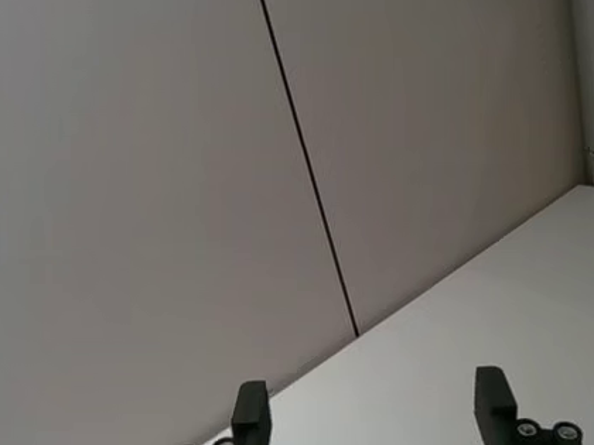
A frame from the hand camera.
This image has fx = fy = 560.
Could you estimate how far point <74, 246> is from the camera in centimeters? Answer in a sentence.
The depth of point <74, 246> is 42.0 centimeters.
How far does point <284, 428> lie from the point of view of this shot in centimeters? Answer in a sentence.
From the lens, point <284, 428> is about 48.1 centimeters away.
Point <50, 263> and point <74, 246>: distance in centimeters? Answer in a sentence.
The estimated distance from point <74, 246> to point <50, 263> is 2.0 centimeters.
